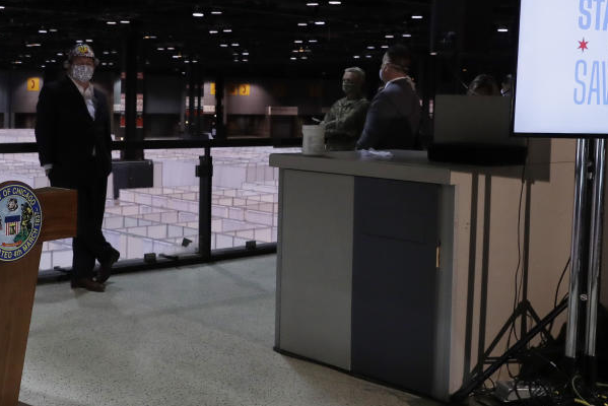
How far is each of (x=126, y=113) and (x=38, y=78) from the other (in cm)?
2017

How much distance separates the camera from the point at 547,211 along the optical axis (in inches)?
152

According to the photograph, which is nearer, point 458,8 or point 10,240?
point 10,240

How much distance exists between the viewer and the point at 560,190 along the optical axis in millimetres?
3912

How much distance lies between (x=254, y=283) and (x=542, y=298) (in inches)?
95.6

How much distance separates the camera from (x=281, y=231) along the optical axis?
13.8ft

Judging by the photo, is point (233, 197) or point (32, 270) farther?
point (233, 197)

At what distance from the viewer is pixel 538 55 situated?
2809 mm

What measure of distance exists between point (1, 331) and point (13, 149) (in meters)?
3.03

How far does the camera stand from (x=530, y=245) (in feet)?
12.6

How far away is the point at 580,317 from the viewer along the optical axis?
10.5 feet

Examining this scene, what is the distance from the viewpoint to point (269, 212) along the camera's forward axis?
8298 millimetres

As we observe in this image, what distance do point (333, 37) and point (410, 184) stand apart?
1945cm

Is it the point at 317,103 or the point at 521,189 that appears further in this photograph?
the point at 317,103

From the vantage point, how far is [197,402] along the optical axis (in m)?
3.54

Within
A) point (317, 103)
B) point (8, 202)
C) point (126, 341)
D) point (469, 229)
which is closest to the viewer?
point (8, 202)

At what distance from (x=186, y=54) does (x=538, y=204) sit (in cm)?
2655

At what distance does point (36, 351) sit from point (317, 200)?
1520 millimetres

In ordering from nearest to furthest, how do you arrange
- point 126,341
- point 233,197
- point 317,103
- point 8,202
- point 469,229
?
1. point 8,202
2. point 469,229
3. point 126,341
4. point 233,197
5. point 317,103

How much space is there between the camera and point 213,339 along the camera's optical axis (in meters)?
4.51

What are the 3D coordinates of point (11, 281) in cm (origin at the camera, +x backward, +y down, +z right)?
(-265, 24, -89)

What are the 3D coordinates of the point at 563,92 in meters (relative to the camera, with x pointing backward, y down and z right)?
(-2.85, -0.35, 0.82)

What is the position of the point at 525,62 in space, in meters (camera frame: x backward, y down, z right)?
(-2.79, -0.44, 0.69)
